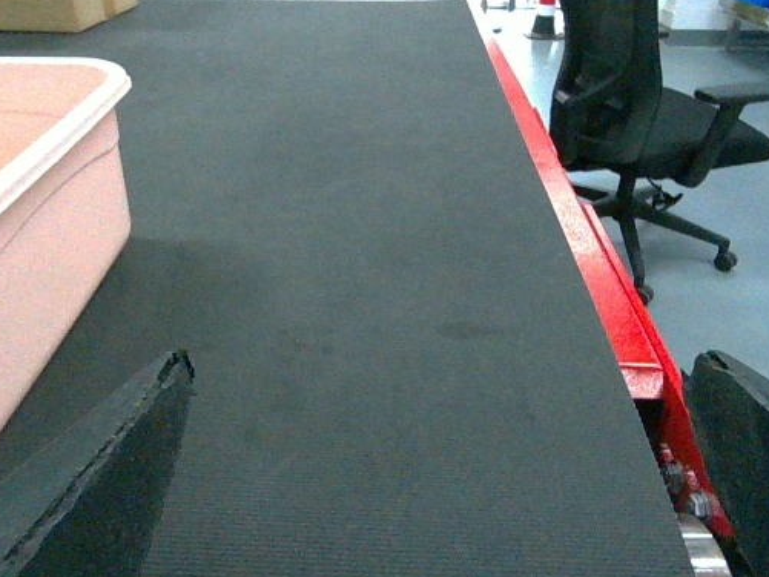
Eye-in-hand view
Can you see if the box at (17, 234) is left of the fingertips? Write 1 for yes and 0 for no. 1
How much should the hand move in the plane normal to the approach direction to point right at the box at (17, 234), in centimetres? 21.4 cm to the left / 10.3 cm down
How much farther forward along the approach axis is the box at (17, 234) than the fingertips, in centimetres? 21.6 cm
